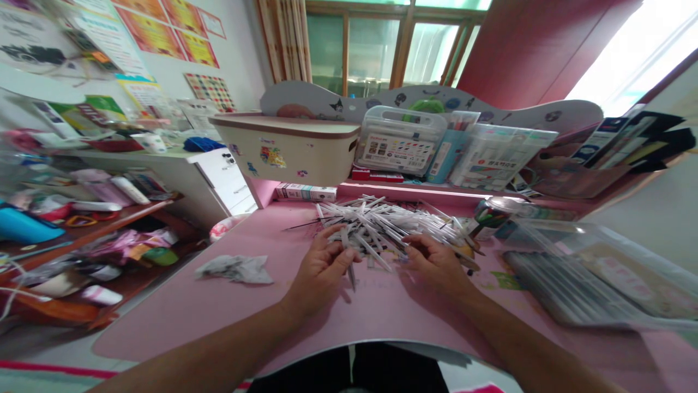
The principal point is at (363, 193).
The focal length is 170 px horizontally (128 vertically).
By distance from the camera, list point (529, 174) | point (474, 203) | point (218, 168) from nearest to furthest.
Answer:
point (529, 174) < point (474, 203) < point (218, 168)

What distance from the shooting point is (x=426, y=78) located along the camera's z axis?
8.699ft

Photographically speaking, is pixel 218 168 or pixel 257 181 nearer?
pixel 257 181

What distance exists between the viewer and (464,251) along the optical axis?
37.9cm

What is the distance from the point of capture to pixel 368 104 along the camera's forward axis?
37.3cm

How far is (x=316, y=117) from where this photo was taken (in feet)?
1.308

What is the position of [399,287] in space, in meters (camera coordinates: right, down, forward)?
(0.062, 0.215, 0.292)

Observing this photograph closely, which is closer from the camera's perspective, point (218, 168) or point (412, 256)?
point (412, 256)

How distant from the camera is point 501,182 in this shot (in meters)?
0.348

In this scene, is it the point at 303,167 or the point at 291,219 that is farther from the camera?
the point at 291,219

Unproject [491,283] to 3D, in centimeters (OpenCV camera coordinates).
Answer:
(23.6, 22.0, 31.3)

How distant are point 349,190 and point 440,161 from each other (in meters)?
0.293

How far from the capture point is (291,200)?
1.716 feet

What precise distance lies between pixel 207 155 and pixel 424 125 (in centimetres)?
88.6

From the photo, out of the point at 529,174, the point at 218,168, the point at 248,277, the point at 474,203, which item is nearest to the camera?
the point at 248,277

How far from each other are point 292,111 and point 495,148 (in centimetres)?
43.4

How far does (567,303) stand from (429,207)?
0.329 metres

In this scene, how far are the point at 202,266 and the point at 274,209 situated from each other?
0.717 ft

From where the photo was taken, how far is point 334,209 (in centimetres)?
46.3

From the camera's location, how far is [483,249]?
0.390 metres

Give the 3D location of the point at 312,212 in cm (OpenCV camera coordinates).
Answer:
(-14.2, 7.0, 47.6)

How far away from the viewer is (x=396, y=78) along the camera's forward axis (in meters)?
1.968

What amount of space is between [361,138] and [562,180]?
41.4 cm
